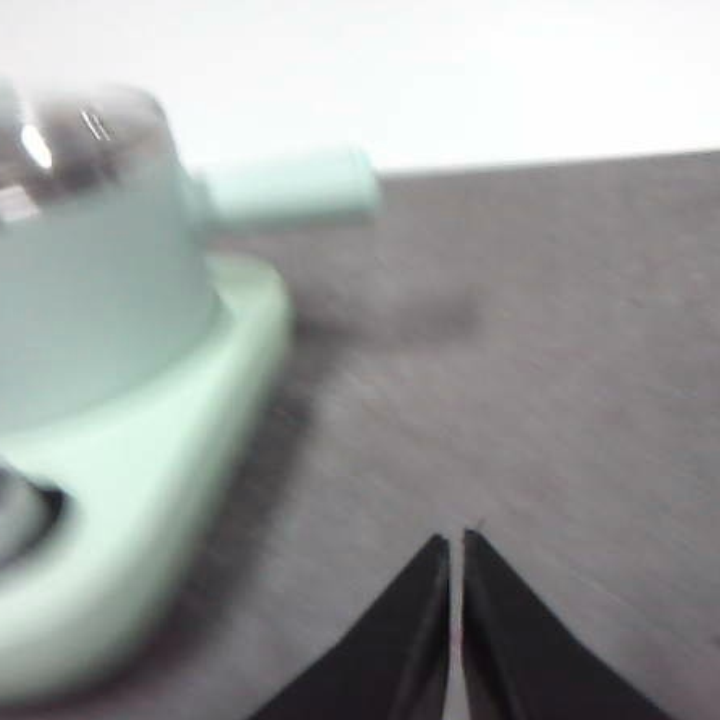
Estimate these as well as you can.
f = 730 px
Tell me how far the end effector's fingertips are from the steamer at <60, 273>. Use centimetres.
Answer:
approx. 21.0 cm
